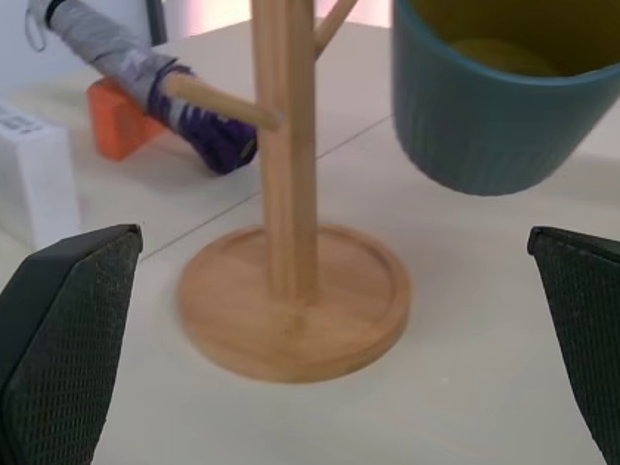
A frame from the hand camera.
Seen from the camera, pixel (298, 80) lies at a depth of twenty-five centimetres.
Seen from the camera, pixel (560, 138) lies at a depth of eighteen centimetres.
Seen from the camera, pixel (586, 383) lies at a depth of nine centimetres.
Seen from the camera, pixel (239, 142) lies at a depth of forty-three centimetres.
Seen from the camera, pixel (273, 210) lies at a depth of twenty-nine centimetres.
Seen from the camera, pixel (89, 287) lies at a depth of eight centimetres.
